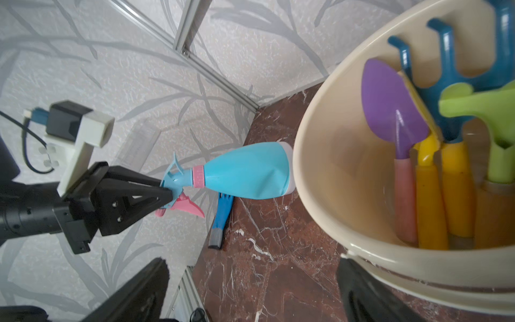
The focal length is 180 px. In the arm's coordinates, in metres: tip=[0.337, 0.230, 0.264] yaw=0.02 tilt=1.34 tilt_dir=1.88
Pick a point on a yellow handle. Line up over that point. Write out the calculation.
Yellow handle: at (433, 238)
Where the gripper would land: (420, 309)
Gap right in the picture: about 0.053 m
Gap up in the picture: about 0.052 m
Picture right, in the arm's axes = (cos(yaw), sin(yaw)) = (cos(0.02), sin(0.02)) = (1.000, 0.020)
Picture up, in the arm's axes = (-sin(yaw), cos(yaw)) = (-0.020, 1.000)
Move = gap right * picture right + gap up * picture up = 0.053 * (1.000, 0.020) + 0.052 * (-0.020, 1.000) = (0.052, 0.053) m
Target = tip + move = (0.337, 0.230) + (0.052, 0.053) = (0.389, 0.283) m
Length of the move = sqrt(0.052^2 + 0.053^2) = 0.074 m
Lined up before moving (within 0.02 m)? 0.074 >= 0.02, so no
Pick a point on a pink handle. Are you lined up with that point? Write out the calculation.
Pink handle: at (405, 179)
Where the gripper would land: (420, 309)
Gap right in the picture: about 0.063 m (as if seen from straight overhead; perspective puts the point's pixel left of the landing spot)
Gap up in the picture: about 0.107 m
Picture right, in the arm's axes = (cos(yaw), sin(yaw)) = (cos(0.02), sin(0.02)) = (1.000, 0.020)
Picture up, in the arm's axes = (-sin(yaw), cos(yaw)) = (-0.020, 1.000)
Move = gap right * picture right + gap up * picture up = 0.063 * (1.000, 0.020) + 0.107 * (-0.020, 1.000) = (0.061, 0.108) m
Target = tip + move = (0.337, 0.230) + (0.061, 0.108) = (0.398, 0.338) m
Length of the move = sqrt(0.061^2 + 0.108^2) = 0.124 m
Lined up (within 0.02 m)? 0.124 >= 0.02, so no
